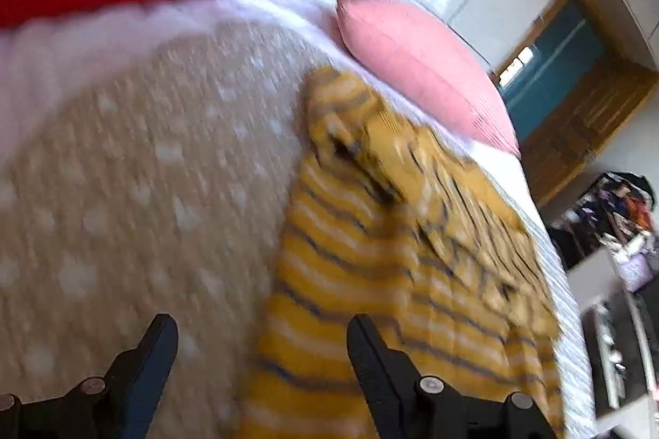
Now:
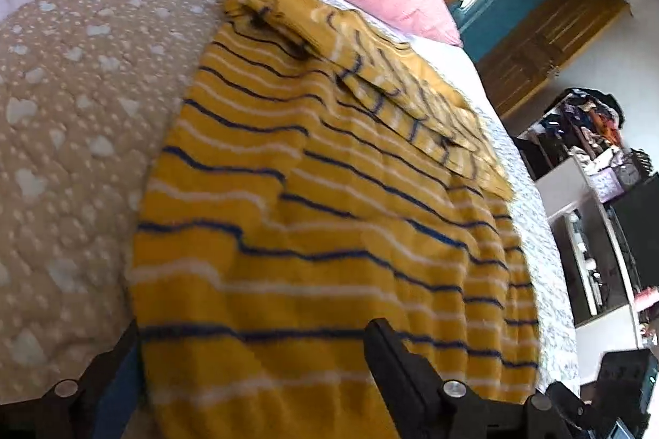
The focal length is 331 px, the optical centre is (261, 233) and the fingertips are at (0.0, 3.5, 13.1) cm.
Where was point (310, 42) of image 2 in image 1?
[398, 190]
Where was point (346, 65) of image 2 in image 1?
[433, 220]
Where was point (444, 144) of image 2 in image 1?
[506, 292]
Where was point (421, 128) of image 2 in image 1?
[489, 279]
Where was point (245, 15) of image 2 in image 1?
[330, 143]
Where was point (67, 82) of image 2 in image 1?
[135, 239]
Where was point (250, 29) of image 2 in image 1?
[334, 160]
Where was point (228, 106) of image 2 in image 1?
[320, 288]
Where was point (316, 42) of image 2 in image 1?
[404, 190]
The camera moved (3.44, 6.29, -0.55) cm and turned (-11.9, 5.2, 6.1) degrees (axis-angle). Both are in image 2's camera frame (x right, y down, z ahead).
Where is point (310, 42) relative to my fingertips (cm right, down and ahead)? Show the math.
Match in image 1: (398, 190)
Lens distortion: too large to triangulate
Depth by eye ≈ 21.8 cm
Right of the camera ≈ 3.7 cm
Down from the camera ≈ -14.4 cm
Offset = (right, down, depth) - fingertips = (3.7, -14.4, 21.8) - (0.0, 3.5, 13.1) = (3.7, -17.9, 8.7) cm
Between the fingers? no
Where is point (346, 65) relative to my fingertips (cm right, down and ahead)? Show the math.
Match in image 1: (433, 220)
Lens distortion: too large to triangulate
Depth by eye ≈ 22.5 cm
Right of the camera ≈ 6.6 cm
Down from the camera ≈ -13.0 cm
Offset = (right, down, depth) - fingertips = (6.6, -13.0, 22.5) - (0.0, 3.5, 13.1) = (6.6, -16.5, 9.4) cm
Between the fingers? no
